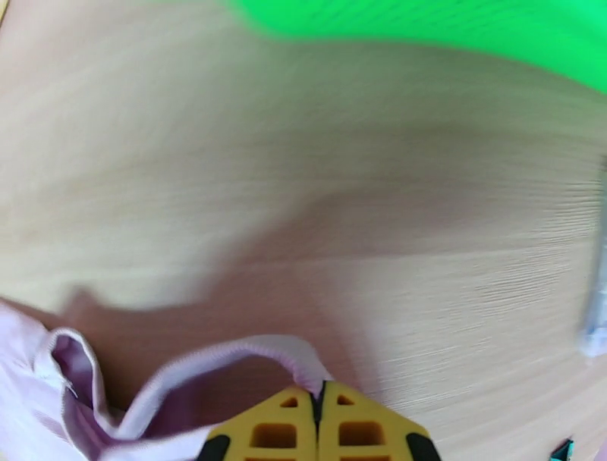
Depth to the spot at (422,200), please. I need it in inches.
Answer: 5.5 in
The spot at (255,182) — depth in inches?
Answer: 5.4 in
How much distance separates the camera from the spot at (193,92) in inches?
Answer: 5.2 in
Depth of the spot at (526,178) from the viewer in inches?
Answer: 5.5 in
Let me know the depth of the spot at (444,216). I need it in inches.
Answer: 5.5 in
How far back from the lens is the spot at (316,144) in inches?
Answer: 5.3 in
